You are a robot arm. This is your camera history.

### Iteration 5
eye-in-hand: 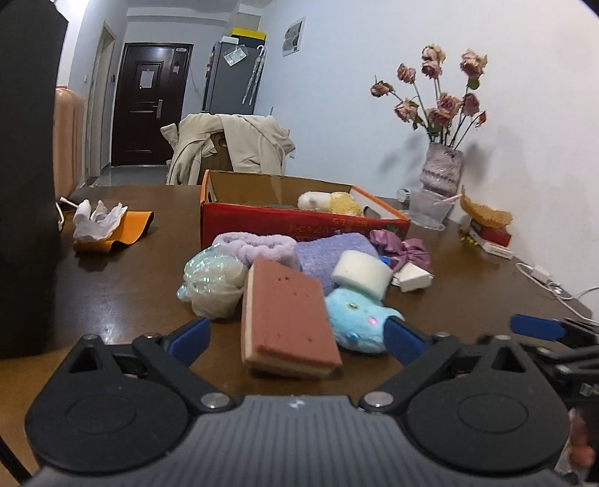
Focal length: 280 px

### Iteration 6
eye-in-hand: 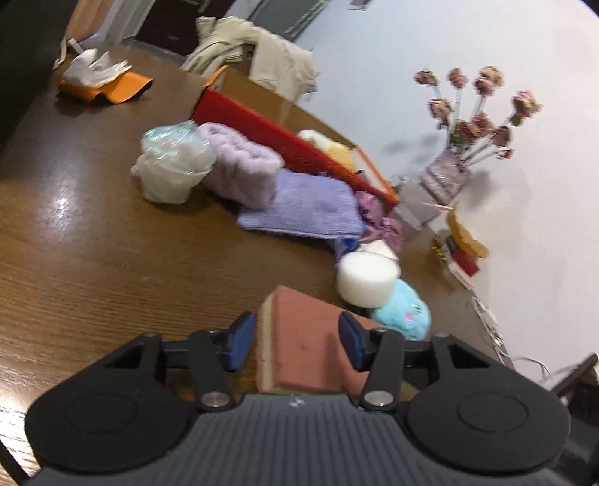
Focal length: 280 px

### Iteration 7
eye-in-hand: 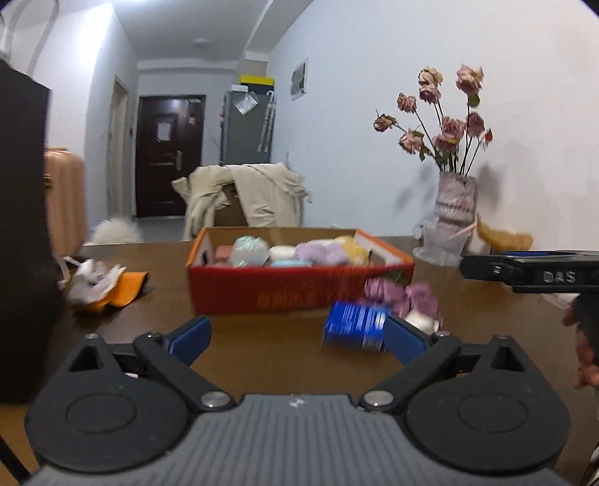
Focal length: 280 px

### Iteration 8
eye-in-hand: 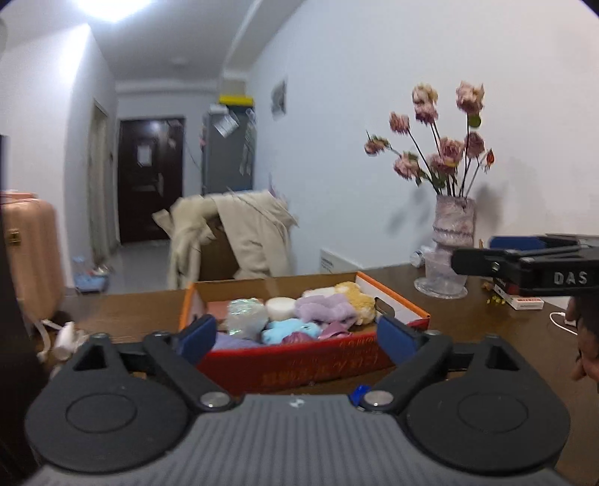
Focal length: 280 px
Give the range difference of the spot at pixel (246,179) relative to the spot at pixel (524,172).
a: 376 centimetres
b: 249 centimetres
b: 249 centimetres
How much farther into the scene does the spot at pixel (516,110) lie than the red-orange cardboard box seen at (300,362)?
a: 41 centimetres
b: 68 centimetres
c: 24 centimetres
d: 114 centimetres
c: 24 centimetres
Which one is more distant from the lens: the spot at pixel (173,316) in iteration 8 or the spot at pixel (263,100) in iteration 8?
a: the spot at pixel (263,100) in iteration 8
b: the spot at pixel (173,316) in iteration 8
a: the spot at pixel (263,100) in iteration 8
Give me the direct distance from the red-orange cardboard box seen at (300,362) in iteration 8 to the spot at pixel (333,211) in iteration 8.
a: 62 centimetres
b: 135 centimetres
b: 135 centimetres
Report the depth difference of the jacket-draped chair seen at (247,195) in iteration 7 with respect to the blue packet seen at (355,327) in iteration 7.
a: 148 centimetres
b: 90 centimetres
b: 90 centimetres
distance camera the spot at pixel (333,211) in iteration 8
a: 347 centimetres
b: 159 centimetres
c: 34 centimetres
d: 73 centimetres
b: 159 centimetres
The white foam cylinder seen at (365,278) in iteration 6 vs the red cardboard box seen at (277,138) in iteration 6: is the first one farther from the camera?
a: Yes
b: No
b: No
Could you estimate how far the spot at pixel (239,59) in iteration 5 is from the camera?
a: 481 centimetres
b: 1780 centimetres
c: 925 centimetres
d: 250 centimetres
d: 250 centimetres
